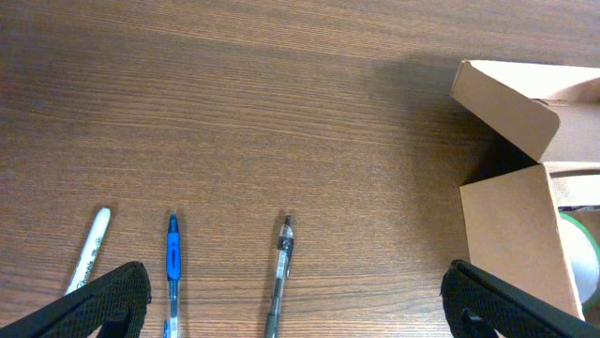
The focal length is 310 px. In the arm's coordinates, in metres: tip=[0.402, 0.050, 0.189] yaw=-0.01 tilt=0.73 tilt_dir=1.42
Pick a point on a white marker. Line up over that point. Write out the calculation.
White marker: at (89, 249)
Spot straight below the gripper: (272, 259)
Error right in the image ~ -0.156 m
Error up in the image ~ 0.006 m
Image right, in the arm's axes = (cos(yaw), sin(yaw)) = (cos(-0.01), sin(-0.01)) = (1.000, -0.010)
Image up, in the arm's axes = (-sin(yaw), cos(yaw)) = (0.010, 1.000)
Move = error right * image right + error up * image up = -0.156 * (1.000, -0.010) + 0.006 * (0.010, 1.000) = (-0.156, 0.008) m
New position = tip + move = (0.402, 0.050) + (-0.156, 0.008) = (0.246, 0.058) m
Distance to move = sqrt((-0.156)**2 + 0.008**2) = 0.156 m
Already lined up (within 0.02 m)? 0.156 >= 0.02, so no
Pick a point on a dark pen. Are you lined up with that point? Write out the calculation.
Dark pen: at (280, 268)
Spot straight below the gripper: (272, 259)
Error right in the image ~ 0.007 m
Error up in the image ~ -0.007 m
Image right, in the arm's axes = (cos(yaw), sin(yaw)) = (cos(-0.01), sin(-0.01)) = (1.000, -0.010)
Image up, in the arm's axes = (-sin(yaw), cos(yaw)) = (0.010, 1.000)
Move = error right * image right + error up * image up = 0.007 * (1.000, -0.010) + (-0.007) * (0.010, 1.000) = (0.007, -0.007) m
New position = tip + move = (0.402, 0.050) + (0.007, -0.007) = (0.409, 0.043) m
Distance to move = sqrt(0.007**2 + (-0.007)**2) = 0.010 m
Lined up (within 0.02 m)? 0.010 < 0.02, so yes
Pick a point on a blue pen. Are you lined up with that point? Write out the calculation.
Blue pen: at (172, 258)
Spot straight below the gripper: (272, 259)
Error right in the image ~ -0.087 m
Error up in the image ~ 0.000 m
Image right, in the arm's axes = (cos(yaw), sin(yaw)) = (cos(-0.01), sin(-0.01)) = (1.000, -0.010)
Image up, in the arm's axes = (-sin(yaw), cos(yaw)) = (0.010, 1.000)
Move = error right * image right + error up * image up = -0.087 * (1.000, -0.010) + 0.000 * (0.010, 1.000) = (-0.087, 0.001) m
New position = tip + move = (0.402, 0.050) + (-0.087, 0.001) = (0.315, 0.051) m
Distance to move = sqrt((-0.087)**2 + 0.001**2) = 0.087 m
Lined up (within 0.02 m)? 0.087 >= 0.02, so no
